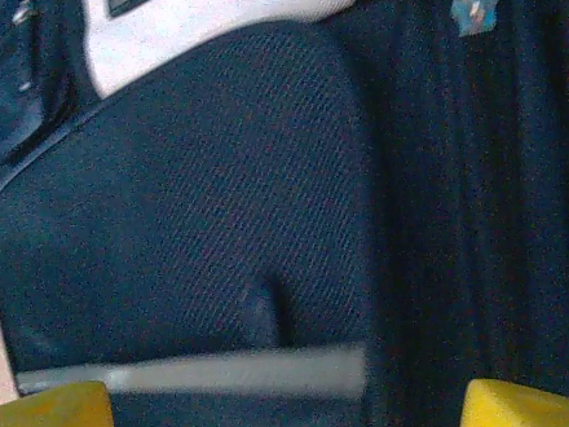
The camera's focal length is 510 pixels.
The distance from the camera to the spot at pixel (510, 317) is 5.1 in.
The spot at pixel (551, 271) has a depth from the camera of 5.1 in.
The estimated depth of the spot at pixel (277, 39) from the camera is 5.7 in.
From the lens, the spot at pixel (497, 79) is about 5.0 in away.
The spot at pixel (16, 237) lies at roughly 9.4 in from the camera.
